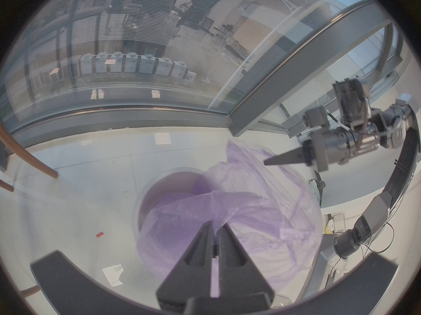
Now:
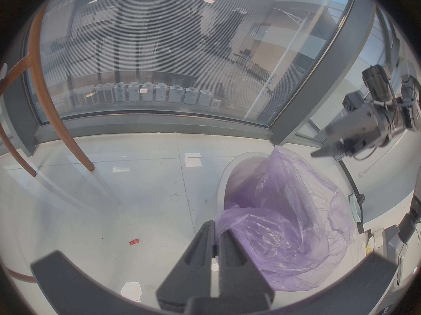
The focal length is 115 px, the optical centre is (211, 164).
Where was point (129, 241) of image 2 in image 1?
[95, 235]
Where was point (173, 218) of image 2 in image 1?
[127, 212]
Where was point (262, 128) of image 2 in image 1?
[222, 116]
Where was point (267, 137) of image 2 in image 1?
[226, 126]
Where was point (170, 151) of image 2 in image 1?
[121, 148]
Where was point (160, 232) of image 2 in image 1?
[118, 225]
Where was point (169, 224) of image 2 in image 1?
[124, 217]
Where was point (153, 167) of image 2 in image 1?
[106, 167]
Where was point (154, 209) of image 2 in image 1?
[111, 206]
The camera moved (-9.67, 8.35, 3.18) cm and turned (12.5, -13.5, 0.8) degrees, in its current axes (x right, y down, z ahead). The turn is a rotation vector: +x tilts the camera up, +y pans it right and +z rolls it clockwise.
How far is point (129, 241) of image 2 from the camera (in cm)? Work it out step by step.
Match in image 1: (95, 235)
Lens distortion: too large to triangulate
Depth ≈ 22.2 cm
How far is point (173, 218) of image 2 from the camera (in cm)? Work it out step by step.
Match in image 1: (127, 212)
Lens distortion: too large to triangulate
Depth ≈ 30.1 cm
